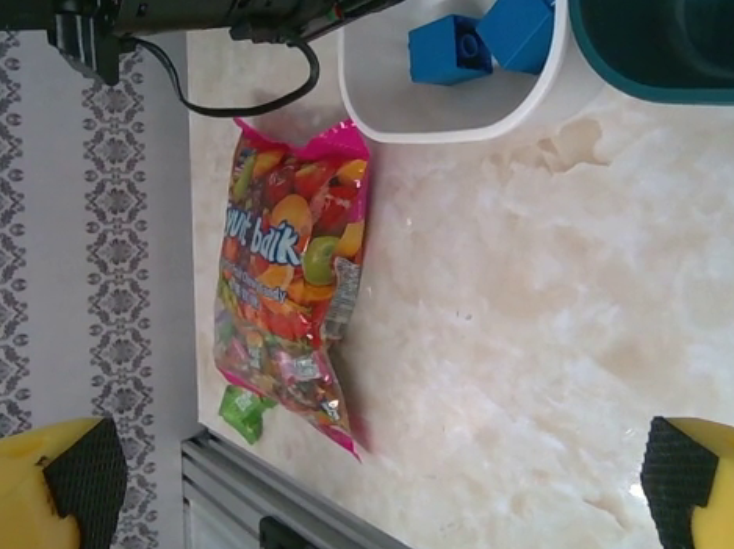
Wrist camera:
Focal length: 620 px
Does a move to the right take the gripper away from the candy bag @ x=291, y=288?
A: Yes B: No
Answer: A
So if the arm pushes the gripper 10 centimetres forward, do the fingertips end up past the candy bag @ x=291, y=288 or not?
A: No B: Yes
Answer: A
